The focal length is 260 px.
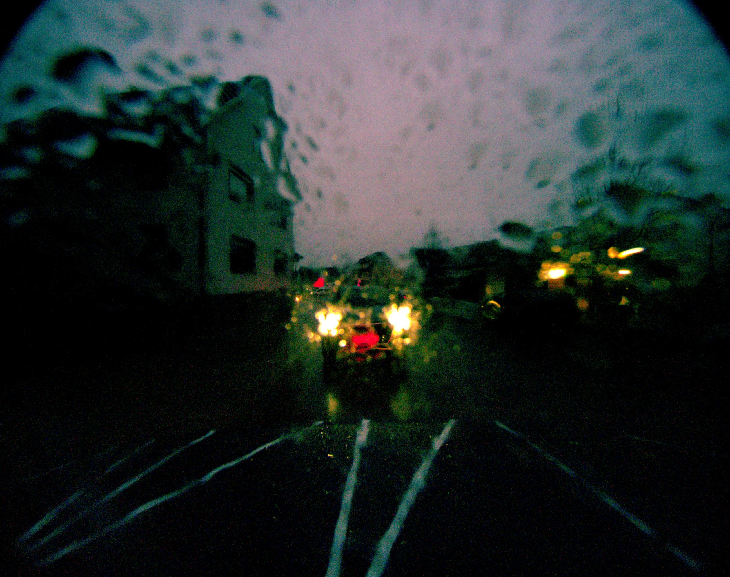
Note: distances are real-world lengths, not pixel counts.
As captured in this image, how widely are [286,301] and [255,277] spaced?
3.81m

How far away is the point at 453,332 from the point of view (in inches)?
386

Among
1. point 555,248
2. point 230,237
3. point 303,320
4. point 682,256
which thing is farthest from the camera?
point 555,248

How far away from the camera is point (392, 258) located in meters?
74.4

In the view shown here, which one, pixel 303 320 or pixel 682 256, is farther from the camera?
pixel 682 256

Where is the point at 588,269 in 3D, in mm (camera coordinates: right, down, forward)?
(12013, -1187, 13881)

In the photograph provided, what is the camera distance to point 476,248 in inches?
2026

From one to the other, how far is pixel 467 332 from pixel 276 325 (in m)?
7.92

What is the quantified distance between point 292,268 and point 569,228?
46.5 metres

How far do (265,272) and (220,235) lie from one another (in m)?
3.69

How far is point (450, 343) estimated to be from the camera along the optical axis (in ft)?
25.4

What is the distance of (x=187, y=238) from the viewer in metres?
8.34

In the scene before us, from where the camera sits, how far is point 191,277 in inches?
329

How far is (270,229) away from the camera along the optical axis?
13030mm

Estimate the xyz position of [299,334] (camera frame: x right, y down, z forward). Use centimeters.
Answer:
(-246, 160, 942)

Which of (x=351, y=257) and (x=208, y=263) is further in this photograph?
(x=351, y=257)

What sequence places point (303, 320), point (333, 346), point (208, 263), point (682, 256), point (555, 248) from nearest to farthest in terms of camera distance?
point (333, 346), point (208, 263), point (303, 320), point (682, 256), point (555, 248)

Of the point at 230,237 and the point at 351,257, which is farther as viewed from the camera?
the point at 351,257

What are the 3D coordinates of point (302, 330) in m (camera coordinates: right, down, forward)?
(-2.54, 1.57, 10.15)

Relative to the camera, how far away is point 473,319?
13151mm

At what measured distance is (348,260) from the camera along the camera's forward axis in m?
47.7

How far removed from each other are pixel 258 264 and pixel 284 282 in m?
3.24

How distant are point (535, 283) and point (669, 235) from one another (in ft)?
50.1
